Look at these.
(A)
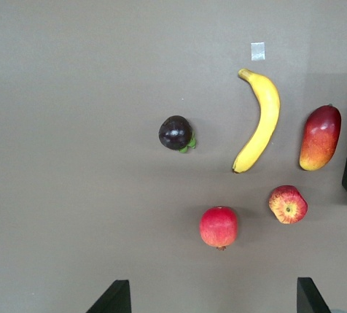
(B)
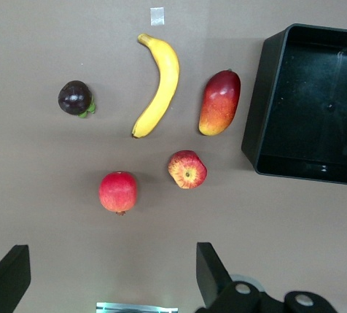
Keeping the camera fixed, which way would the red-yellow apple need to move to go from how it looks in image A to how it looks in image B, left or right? left
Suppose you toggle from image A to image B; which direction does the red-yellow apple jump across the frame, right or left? left
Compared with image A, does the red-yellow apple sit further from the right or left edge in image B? right
